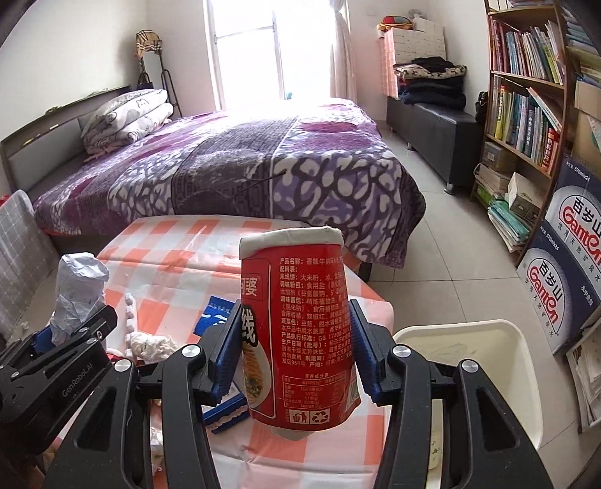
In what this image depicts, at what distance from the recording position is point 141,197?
0.538 m

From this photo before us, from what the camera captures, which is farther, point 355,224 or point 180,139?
point 180,139

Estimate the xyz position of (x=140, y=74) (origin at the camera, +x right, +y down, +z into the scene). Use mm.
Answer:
(-1630, -1744, 1562)

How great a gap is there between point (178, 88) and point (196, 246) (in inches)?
104.39

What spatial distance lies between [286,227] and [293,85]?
2301mm

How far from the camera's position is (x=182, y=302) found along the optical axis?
0.312 m

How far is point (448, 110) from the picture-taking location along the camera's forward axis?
1052 millimetres

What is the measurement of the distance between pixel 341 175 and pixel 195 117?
68.59 inches

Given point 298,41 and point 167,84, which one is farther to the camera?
point 167,84

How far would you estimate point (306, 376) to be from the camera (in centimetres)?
8.4

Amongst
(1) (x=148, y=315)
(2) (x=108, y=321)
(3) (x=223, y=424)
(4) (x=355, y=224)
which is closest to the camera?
(2) (x=108, y=321)

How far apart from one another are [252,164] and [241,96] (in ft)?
7.497

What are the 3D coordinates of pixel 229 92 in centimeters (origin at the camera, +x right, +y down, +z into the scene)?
(-76.6, -165.7, 215.3)

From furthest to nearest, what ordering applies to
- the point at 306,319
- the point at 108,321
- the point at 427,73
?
the point at 427,73 → the point at 108,321 → the point at 306,319

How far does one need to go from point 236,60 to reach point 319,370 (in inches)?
109.41

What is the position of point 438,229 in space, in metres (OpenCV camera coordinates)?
(0.535, -0.059, 0.819)

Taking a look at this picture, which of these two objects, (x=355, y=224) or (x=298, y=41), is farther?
(x=298, y=41)

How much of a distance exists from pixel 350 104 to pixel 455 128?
670 mm

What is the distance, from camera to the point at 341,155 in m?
0.472

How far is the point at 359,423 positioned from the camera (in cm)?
18.1

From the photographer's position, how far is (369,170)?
45.2 centimetres

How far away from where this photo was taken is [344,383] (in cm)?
8.9

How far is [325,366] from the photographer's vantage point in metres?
0.085
